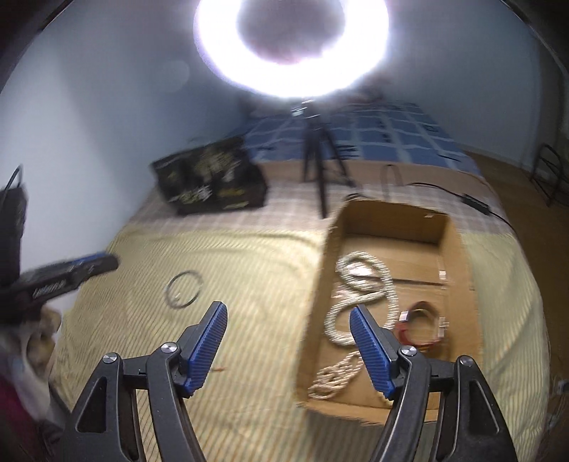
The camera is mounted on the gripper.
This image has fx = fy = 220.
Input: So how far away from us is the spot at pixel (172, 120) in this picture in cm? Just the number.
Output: 61.6
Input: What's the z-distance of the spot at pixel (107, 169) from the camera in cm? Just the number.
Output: 42.6
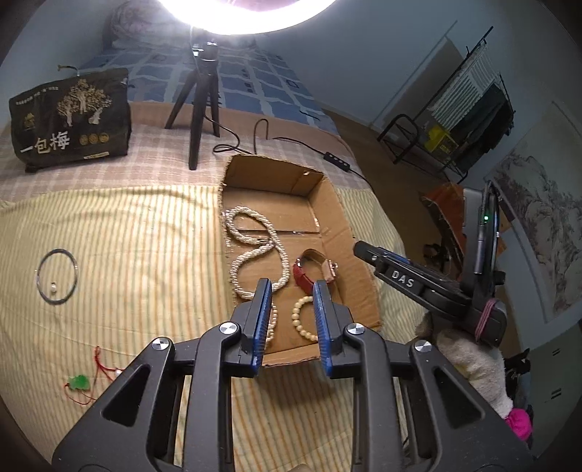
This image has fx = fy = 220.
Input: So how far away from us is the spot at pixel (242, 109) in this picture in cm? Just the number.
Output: 52.7
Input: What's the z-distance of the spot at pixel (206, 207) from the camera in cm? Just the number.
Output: 29.8
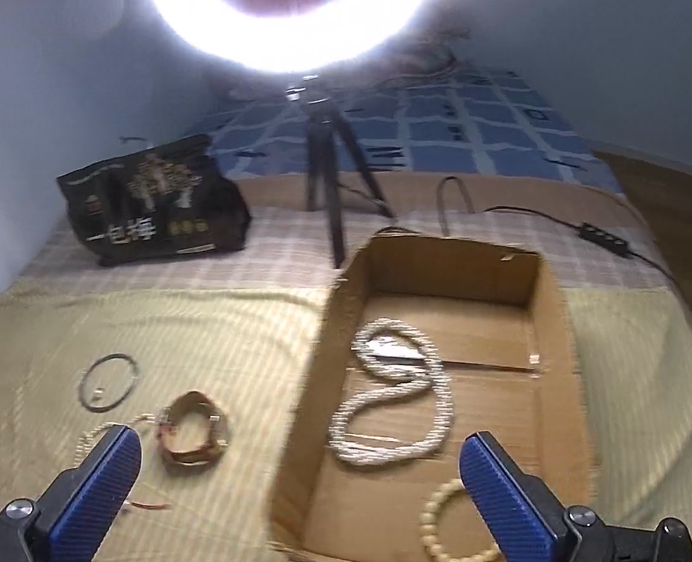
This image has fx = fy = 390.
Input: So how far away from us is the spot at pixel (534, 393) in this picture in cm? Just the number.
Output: 27.5
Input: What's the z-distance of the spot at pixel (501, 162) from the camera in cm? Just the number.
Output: 62.5
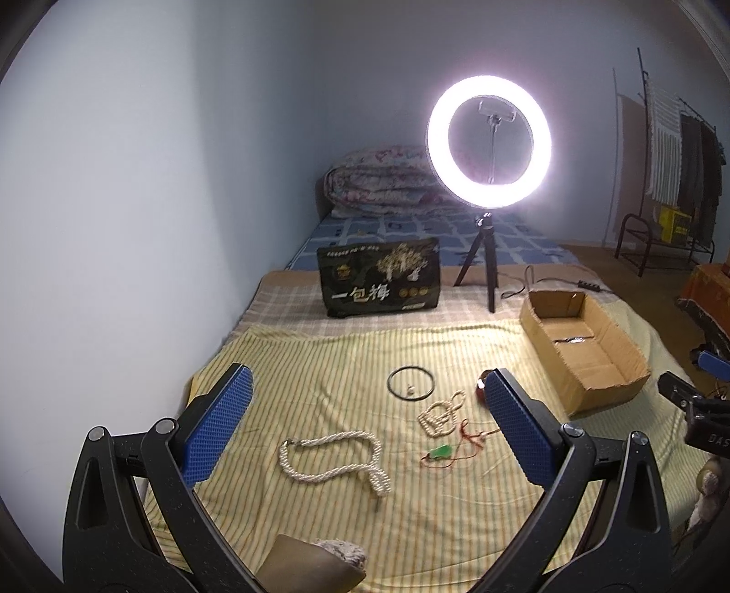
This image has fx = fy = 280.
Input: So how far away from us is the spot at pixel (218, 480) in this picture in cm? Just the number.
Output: 25.5
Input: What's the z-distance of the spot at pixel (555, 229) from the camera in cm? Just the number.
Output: 175.2
